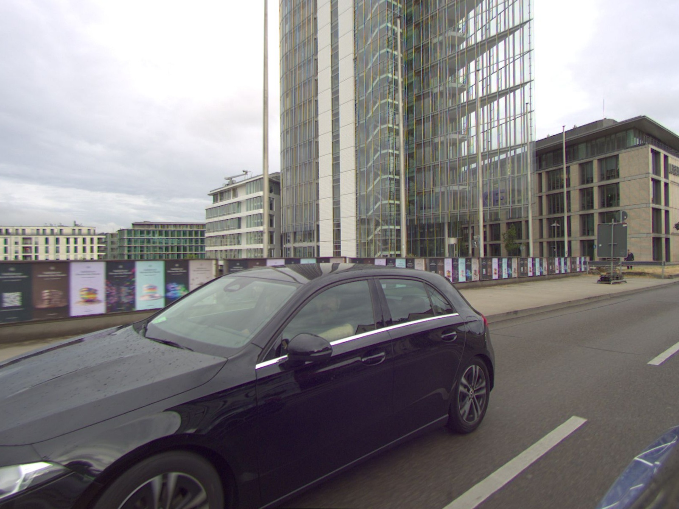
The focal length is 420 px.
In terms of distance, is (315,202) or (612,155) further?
(315,202)

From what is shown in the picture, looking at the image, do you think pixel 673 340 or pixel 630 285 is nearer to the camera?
pixel 673 340

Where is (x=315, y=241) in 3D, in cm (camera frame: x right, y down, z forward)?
(-434, -227, 7565)

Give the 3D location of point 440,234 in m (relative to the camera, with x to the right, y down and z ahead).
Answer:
(15.08, -2.95, 64.31)

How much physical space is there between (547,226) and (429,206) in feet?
69.5

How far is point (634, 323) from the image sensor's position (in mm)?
9410

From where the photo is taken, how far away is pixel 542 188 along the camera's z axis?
71.6m

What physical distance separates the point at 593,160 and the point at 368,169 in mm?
32369

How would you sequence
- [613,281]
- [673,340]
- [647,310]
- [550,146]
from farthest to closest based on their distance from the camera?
[550,146] > [613,281] > [647,310] > [673,340]

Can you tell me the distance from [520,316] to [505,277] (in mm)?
9200

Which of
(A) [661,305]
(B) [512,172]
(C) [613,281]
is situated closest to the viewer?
(A) [661,305]

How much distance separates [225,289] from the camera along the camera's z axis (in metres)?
3.60

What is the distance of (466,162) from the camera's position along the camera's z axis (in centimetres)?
6335

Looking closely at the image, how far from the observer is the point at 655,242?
180ft

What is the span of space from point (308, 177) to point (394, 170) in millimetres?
19722

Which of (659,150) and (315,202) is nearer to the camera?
(659,150)

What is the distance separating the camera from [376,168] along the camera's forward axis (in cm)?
6719

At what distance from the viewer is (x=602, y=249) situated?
21.7 meters

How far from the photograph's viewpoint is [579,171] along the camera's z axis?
6492 cm

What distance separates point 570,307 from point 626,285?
27.0 ft

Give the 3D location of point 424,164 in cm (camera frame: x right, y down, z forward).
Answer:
(1294, -1326, 6530)

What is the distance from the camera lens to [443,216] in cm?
6485

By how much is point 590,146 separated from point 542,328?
6846cm
